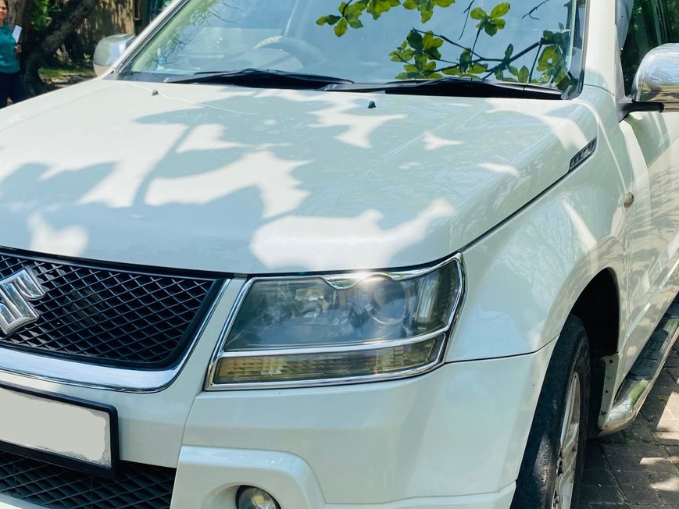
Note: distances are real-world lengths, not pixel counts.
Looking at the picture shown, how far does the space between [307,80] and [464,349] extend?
5.06ft

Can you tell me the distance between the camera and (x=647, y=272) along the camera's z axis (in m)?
3.66

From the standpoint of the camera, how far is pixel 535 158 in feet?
8.93

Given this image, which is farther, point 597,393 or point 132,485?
point 597,393

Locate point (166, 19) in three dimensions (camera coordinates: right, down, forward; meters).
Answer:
(-0.73, -0.99, 4.27)

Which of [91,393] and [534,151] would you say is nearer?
[91,393]

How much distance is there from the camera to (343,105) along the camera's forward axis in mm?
3229

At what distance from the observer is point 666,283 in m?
4.09

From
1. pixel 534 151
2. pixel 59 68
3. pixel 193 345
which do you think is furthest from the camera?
pixel 59 68

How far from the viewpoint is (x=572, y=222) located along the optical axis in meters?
2.80

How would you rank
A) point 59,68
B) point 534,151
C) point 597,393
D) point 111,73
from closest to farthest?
point 534,151 < point 597,393 < point 111,73 < point 59,68

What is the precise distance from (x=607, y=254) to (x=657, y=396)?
2095 millimetres

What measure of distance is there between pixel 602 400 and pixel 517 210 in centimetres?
109

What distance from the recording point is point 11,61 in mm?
11497

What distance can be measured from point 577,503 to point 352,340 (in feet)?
4.14

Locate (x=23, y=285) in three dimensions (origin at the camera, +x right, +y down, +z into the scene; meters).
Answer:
(-0.77, 0.07, 2.44)

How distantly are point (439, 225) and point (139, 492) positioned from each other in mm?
946

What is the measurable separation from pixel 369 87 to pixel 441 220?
1.23m

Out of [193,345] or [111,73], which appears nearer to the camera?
[193,345]

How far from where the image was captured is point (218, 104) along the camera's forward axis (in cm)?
334

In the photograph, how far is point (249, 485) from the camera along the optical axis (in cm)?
225

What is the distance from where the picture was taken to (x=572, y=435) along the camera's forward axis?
2.98 m

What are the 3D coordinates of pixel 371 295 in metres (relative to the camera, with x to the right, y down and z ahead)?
(0.07, 0.09, 2.25)
